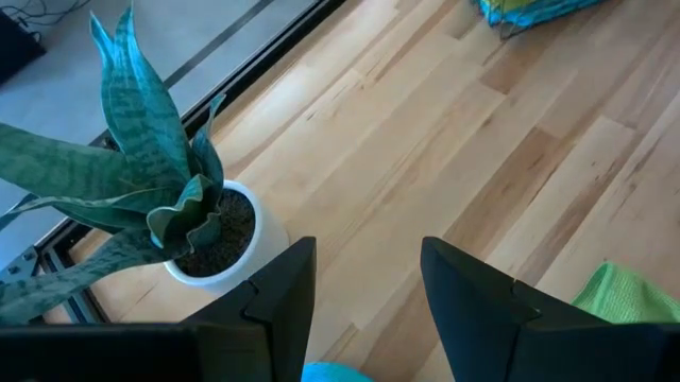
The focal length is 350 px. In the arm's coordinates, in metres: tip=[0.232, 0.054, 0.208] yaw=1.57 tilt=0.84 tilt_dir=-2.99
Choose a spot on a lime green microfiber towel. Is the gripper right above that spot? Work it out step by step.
Lime green microfiber towel: at (619, 297)
Going straight down, the gripper lands at: (398, 328)
Error right in the picture ≈ 0.176 m
Error up in the picture ≈ 0.016 m
Picture right, in the arm's axes = (cos(yaw), sin(yaw)) = (cos(1.57), sin(1.57)) = (0.001, 1.000)
Picture up, in the arm's axes = (-sin(yaw), cos(yaw)) = (-1.000, 0.001)
Move = error right × picture right + error up × picture up = 0.176 × (0.001, 1.000) + 0.016 × (-1.000, 0.001) = (-0.016, 0.176) m
Target = tip + move = (0.232, 0.054) + (-0.016, 0.176) = (0.216, 0.230) m
Distance to move = √((-0.016)² + 0.176²) = 0.177 m
Lined up (within 0.02 m)? 0.177 ≥ 0.02, so no
